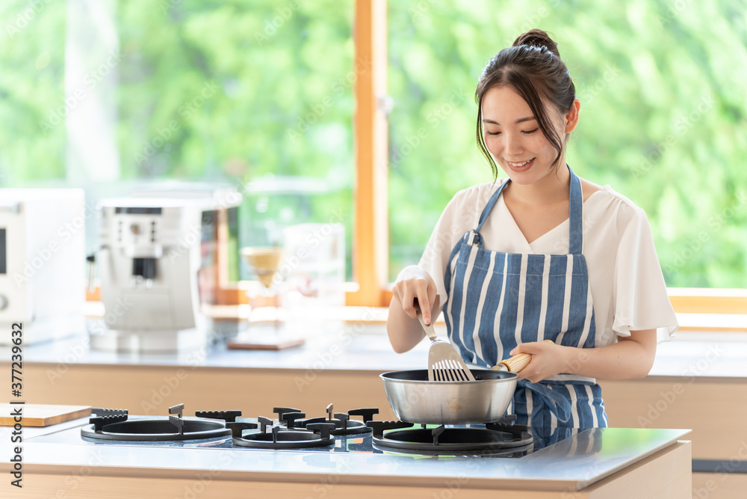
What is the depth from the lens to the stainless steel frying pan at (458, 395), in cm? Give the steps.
Opposite edges: (384, 391), (514, 391)
True span across the line of sight: about 17.7 cm
Apparent span = 514 - 384 = 130 px
Focal length: about 2150 px
Distance = focal length * true span / apparent span = 2150 * 17.7 / 130 = 292.7 cm
